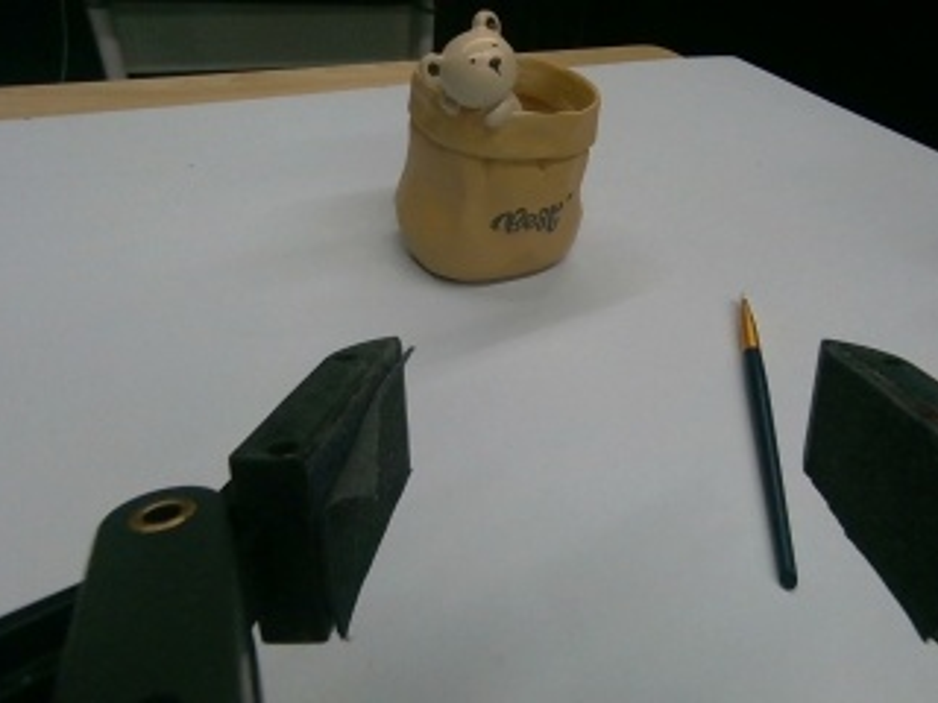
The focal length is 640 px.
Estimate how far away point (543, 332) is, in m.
0.27
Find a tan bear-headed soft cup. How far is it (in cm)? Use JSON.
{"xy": [490, 188], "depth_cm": 25.2}
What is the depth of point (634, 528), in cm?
19.9
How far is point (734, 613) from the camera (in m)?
0.18
